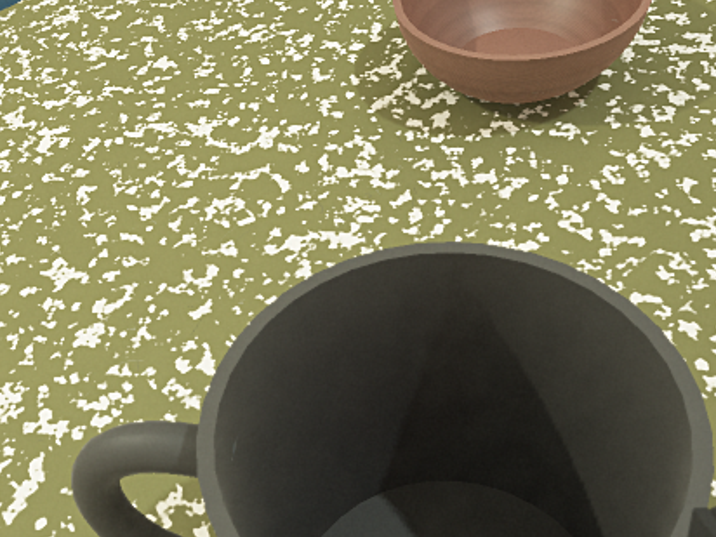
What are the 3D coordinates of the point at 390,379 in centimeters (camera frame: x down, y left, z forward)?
(2.5, -0.7, 20.0)

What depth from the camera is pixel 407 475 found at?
230mm

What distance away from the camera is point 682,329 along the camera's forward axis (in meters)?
0.267

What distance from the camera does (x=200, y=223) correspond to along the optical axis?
32.0 centimetres

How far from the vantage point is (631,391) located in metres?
0.167

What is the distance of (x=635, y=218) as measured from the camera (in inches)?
11.88

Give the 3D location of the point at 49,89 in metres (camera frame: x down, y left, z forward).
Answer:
(-0.080, 0.137, 0.392)

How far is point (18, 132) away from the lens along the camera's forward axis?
14.62 inches

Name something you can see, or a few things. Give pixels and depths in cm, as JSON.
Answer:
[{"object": "bowl", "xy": [522, 11], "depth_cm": 38.1}, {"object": "mug", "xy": [435, 494], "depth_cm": 23.1}]

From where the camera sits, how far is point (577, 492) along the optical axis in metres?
0.206

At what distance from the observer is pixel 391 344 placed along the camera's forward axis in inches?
7.55
